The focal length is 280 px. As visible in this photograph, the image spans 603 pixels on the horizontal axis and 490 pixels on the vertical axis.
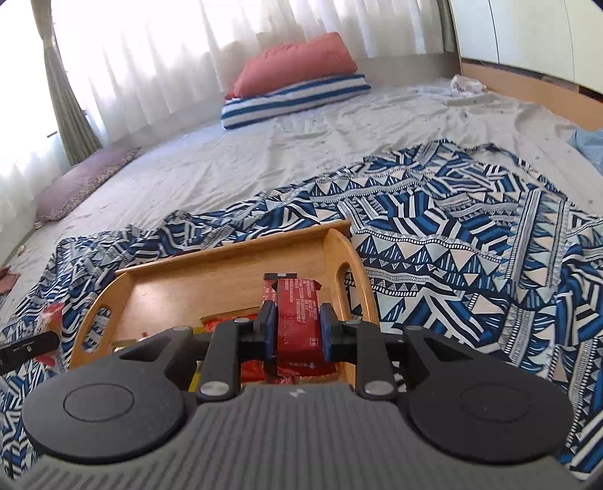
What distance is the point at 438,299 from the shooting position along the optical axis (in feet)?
0.836

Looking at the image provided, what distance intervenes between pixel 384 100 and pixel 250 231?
828 mm

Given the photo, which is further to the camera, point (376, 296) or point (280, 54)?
point (280, 54)

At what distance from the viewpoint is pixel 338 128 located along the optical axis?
29.93 inches

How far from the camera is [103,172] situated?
1.192 meters

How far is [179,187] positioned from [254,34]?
3.469ft

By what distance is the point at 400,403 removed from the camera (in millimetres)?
52

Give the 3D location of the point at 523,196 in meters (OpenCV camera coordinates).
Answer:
(0.354, -0.070, 0.335)

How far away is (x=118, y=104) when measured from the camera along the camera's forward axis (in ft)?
4.295

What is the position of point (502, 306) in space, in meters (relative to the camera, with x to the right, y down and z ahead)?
(0.196, 0.063, 0.213)

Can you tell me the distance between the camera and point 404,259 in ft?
1.007

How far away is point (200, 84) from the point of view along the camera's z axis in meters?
1.320

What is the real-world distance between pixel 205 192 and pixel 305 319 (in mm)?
561

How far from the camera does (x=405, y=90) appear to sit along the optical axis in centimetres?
101.6

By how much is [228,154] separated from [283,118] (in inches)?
13.20

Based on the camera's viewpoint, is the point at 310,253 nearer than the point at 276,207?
Yes

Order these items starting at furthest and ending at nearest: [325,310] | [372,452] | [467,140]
[467,140]
[325,310]
[372,452]

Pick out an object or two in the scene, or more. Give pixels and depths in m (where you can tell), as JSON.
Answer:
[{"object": "red packet", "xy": [51, 313]}, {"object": "dark red snack bar", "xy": [297, 313], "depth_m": 0.136}]
